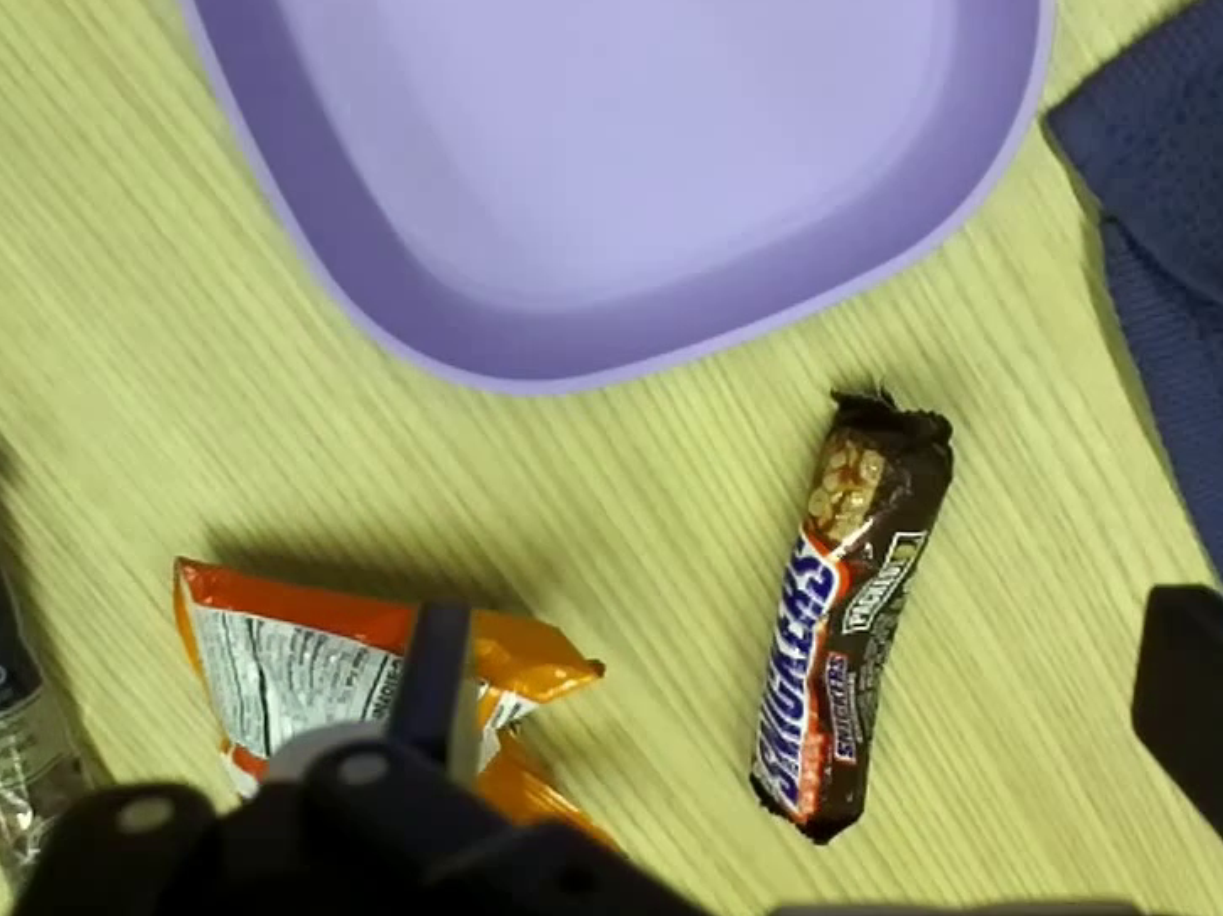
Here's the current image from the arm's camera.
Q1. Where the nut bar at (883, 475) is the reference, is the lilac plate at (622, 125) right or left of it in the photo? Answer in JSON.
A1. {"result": "left"}

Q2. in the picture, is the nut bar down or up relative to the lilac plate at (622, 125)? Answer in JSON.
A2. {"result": "down"}

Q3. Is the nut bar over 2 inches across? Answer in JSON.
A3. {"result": false}

